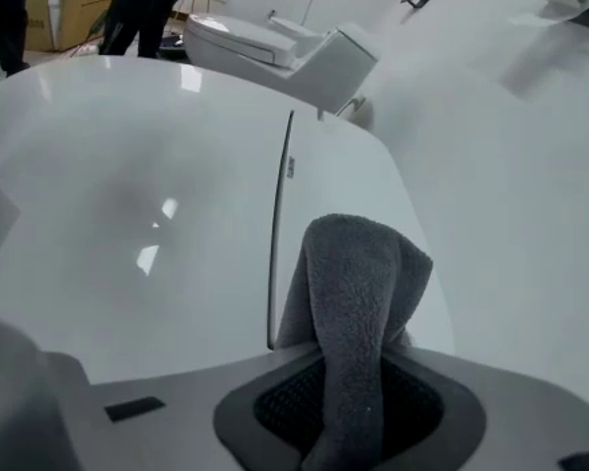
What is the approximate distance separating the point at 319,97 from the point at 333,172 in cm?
57.8

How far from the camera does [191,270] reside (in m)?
0.128

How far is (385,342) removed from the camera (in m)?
0.087

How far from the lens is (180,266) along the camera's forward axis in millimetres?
128

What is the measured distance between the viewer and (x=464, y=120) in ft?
0.996

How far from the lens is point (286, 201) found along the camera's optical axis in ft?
0.595

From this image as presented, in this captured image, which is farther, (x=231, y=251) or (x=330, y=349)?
(x=231, y=251)

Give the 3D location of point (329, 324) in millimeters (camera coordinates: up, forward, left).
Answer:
(-40, 86, -14)

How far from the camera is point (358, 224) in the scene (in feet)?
0.307

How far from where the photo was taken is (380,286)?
0.279ft

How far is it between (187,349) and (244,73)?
82.3 cm

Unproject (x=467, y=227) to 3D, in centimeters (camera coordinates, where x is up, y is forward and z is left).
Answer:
(1.7, 25.9, -28.4)

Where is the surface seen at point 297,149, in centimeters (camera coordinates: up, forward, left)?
(9.8, 22.8, 0.0)

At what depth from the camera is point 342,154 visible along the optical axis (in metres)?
0.258

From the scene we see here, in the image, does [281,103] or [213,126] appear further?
[281,103]

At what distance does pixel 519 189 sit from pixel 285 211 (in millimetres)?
336

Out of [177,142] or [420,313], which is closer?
[420,313]

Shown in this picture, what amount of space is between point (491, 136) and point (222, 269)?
458 millimetres

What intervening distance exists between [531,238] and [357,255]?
287mm

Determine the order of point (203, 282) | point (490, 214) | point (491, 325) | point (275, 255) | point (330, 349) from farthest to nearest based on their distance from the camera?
point (490, 214) > point (491, 325) > point (275, 255) > point (203, 282) > point (330, 349)

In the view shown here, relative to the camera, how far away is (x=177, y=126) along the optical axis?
0.620ft

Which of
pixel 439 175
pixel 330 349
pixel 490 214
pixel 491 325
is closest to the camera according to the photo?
pixel 330 349
